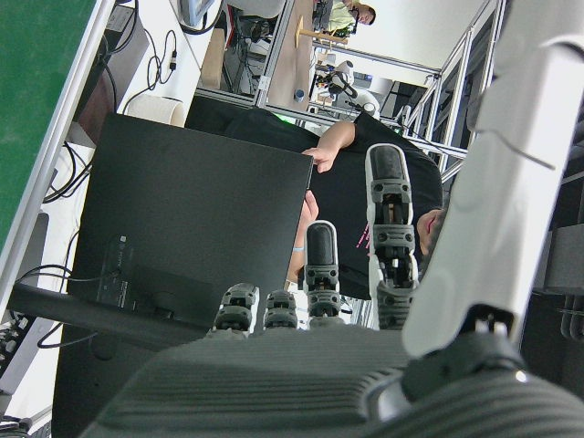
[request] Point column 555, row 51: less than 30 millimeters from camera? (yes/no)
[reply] No
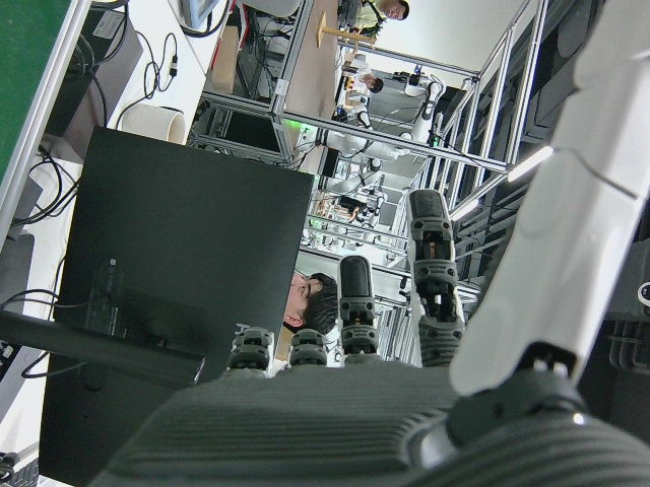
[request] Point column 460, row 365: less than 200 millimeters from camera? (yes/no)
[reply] Yes
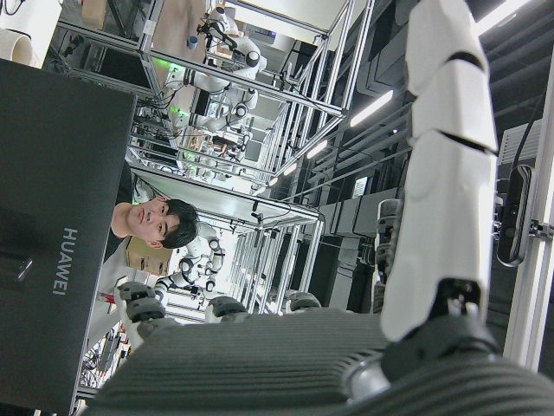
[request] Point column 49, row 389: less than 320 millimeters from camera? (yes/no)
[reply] No
